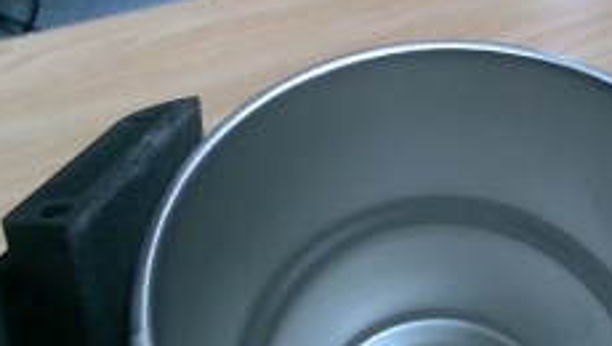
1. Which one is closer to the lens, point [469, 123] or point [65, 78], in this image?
point [469, 123]
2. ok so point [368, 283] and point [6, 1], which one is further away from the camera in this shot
point [6, 1]
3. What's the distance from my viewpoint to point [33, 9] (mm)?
about 1494 mm
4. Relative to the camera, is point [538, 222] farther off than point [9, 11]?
no
